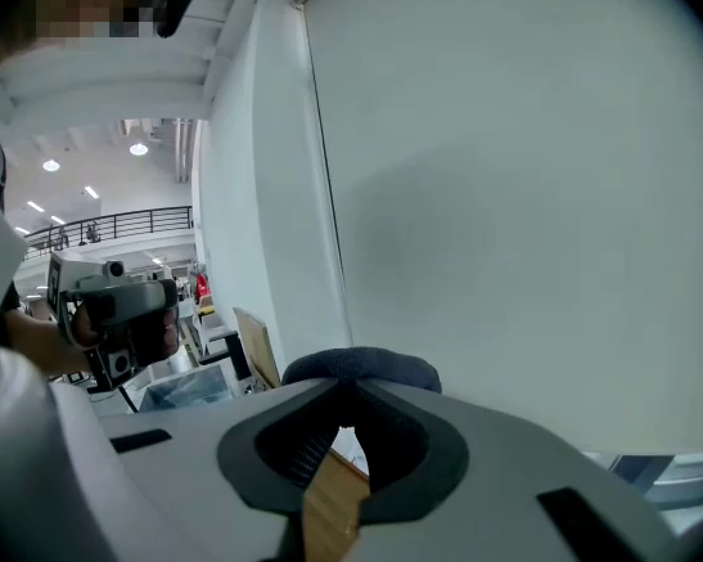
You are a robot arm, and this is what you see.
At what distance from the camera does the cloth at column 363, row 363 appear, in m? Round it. ~0.10 m
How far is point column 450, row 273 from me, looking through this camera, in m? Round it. ~0.35 m
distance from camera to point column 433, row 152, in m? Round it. ~0.32 m
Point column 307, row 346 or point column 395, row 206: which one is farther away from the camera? point column 307, row 346
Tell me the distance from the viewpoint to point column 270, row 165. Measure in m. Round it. ~0.47 m
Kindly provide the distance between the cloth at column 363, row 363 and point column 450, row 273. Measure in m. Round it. ~0.31 m
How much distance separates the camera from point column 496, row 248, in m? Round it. ~0.28 m
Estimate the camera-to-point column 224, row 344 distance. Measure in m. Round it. ~0.59 m
